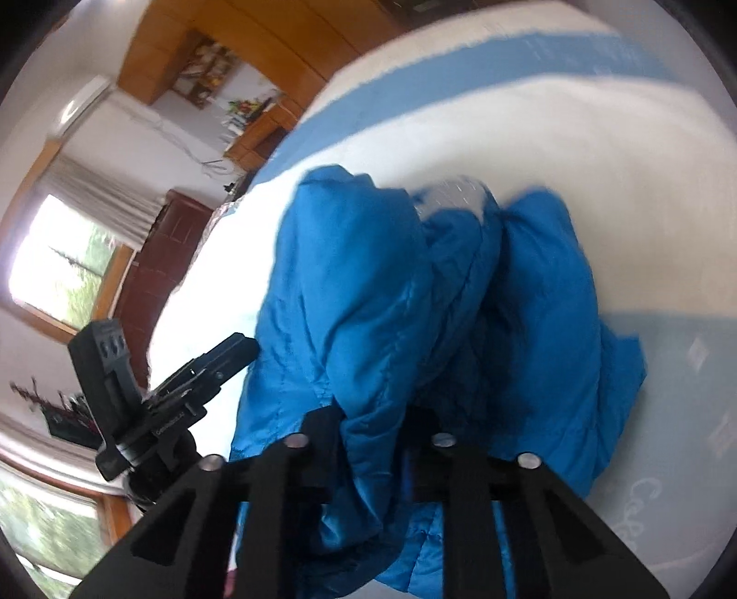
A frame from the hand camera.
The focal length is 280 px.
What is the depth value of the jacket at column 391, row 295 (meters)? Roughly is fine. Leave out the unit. 0.09
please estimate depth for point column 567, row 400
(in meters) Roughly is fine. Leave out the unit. 0.10
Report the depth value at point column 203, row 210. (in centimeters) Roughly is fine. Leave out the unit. 223
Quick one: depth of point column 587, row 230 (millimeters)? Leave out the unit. 159
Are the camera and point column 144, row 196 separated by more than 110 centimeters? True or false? true
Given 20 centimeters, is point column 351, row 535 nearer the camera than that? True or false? true
